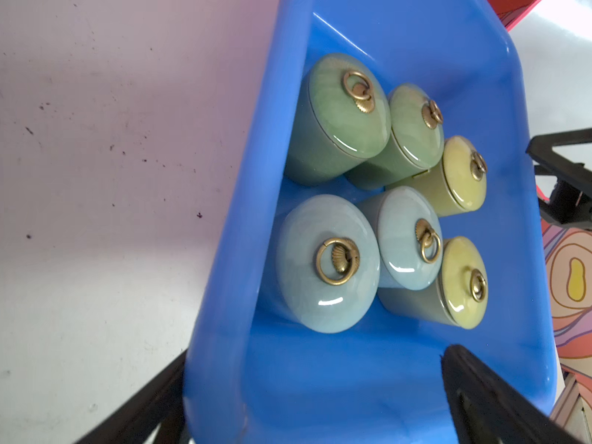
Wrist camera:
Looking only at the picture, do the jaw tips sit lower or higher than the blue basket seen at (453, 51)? lower
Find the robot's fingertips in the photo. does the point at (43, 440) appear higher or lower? lower
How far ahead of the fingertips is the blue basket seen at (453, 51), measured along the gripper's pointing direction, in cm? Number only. 27.6
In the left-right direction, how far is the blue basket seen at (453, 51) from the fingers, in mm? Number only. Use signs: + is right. 149
